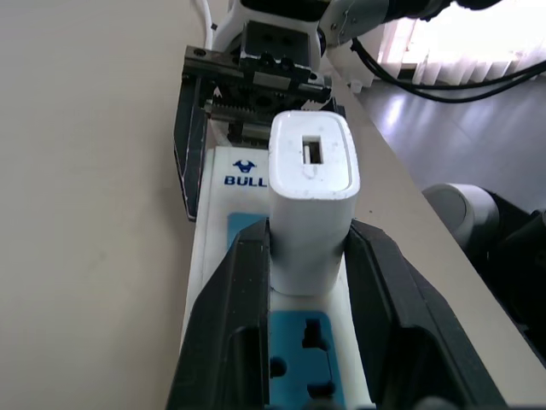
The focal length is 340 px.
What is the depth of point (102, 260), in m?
0.142
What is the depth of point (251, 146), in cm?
18.0
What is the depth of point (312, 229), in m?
0.087
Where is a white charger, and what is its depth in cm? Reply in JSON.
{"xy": [313, 166], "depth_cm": 8.8}
